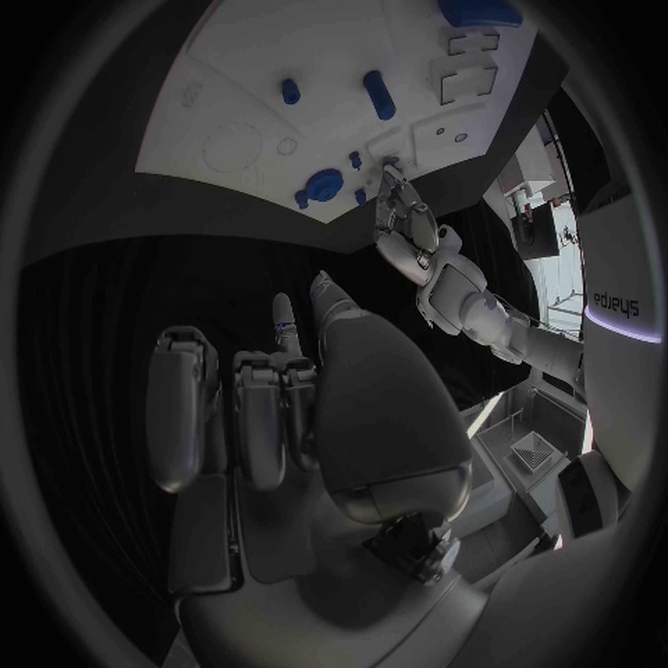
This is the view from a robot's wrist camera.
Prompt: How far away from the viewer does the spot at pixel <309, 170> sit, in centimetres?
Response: about 22.9 centimetres

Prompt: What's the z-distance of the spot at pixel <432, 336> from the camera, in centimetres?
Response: about 110.6 centimetres

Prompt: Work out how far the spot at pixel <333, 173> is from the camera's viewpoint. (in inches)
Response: about 9.5 inches

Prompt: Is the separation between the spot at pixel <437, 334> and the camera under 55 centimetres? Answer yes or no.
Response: no

